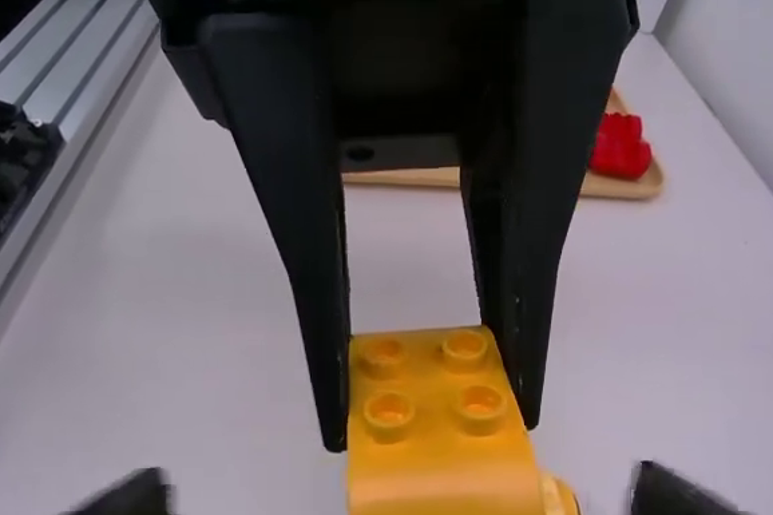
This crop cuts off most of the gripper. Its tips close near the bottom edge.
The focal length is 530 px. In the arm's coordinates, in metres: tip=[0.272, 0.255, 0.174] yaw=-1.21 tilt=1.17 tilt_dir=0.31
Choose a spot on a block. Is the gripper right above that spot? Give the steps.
Block: pixel (448, 512)
Spot straight below the gripper: (401, 495)
Error right in the picture: about 0.006 m
Error up in the picture: about -0.007 m
Picture right, in the arm's axes = (cos(yaw), sin(yaw)) = (cos(-1.21), sin(-1.21)) = (0.353, -0.936)
Picture up, in the arm's axes = (-sin(yaw), cos(yaw)) = (0.936, 0.353)
Move = error right * picture right + error up * picture up = 0.006 * (0.353, -0.936) + (-0.007) * (0.936, 0.353) = (-0.004, -0.008) m
New position = tip + move = (0.272, 0.255) + (-0.004, -0.008) = (0.268, 0.247) m
Length of the move = sqrt((-0.004)^2 + (-0.008)^2) = 0.009 m
Lined up (within 0.02 m)? 0.009 < 0.02, so yes
